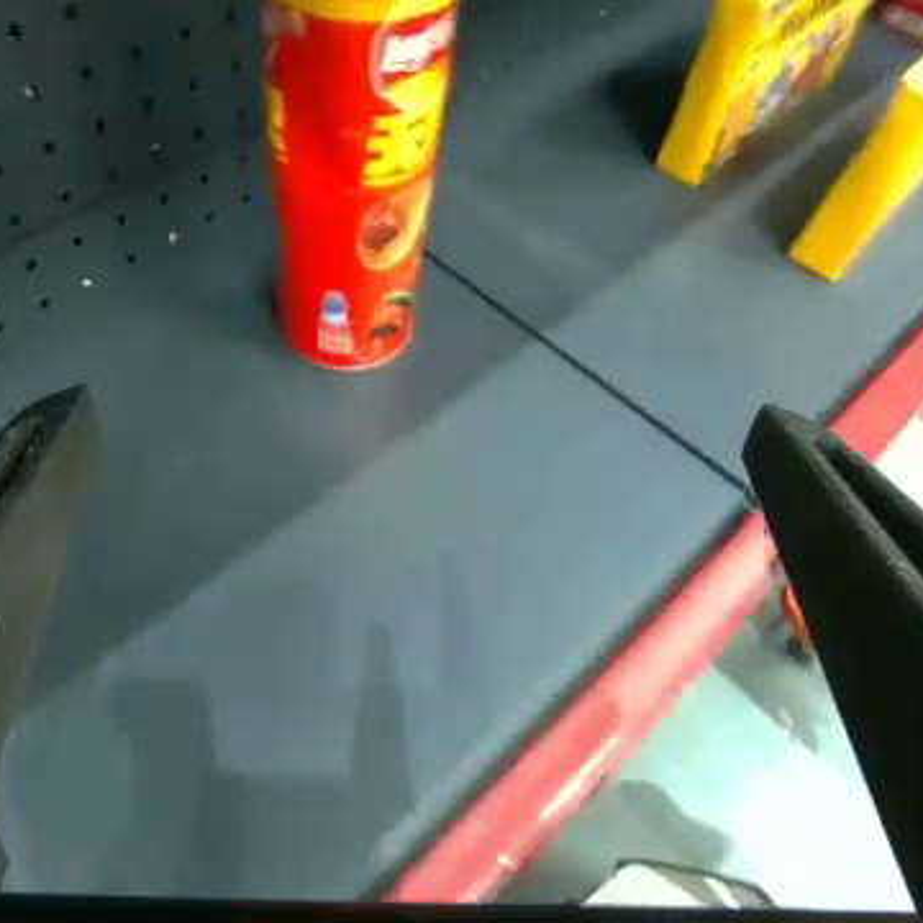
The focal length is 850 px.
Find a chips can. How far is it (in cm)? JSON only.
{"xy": [357, 67], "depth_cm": 29.1}
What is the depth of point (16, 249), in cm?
35.8
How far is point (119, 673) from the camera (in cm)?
31.4
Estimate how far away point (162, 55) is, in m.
0.35
